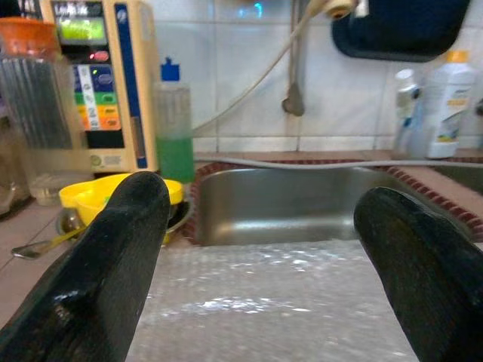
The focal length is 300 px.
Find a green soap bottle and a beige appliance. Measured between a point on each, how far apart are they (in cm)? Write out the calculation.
Green soap bottle: pixel (175, 124), depth ≈ 49.6 cm
Beige appliance: pixel (97, 86), depth ≈ 46.8 cm
Gap across the image ≈ 12.8 cm
Depth gap = 49.6 − 46.8 = 2.8 cm
Distance = √(gap across the image² + depth gap²) = √(12.8² + 2.8²) = 13.1 cm
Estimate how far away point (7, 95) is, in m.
0.39
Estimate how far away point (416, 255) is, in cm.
7.2
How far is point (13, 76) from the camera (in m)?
0.38
